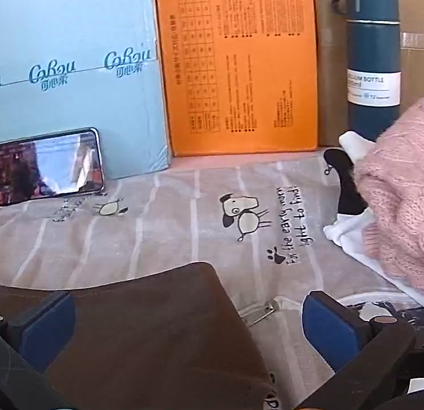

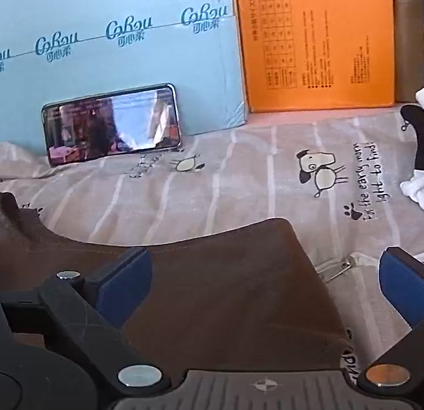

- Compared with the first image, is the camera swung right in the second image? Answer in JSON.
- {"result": "no"}
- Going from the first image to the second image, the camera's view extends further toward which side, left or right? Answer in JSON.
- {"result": "left"}
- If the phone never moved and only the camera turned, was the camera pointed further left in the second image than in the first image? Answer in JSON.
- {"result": "yes"}
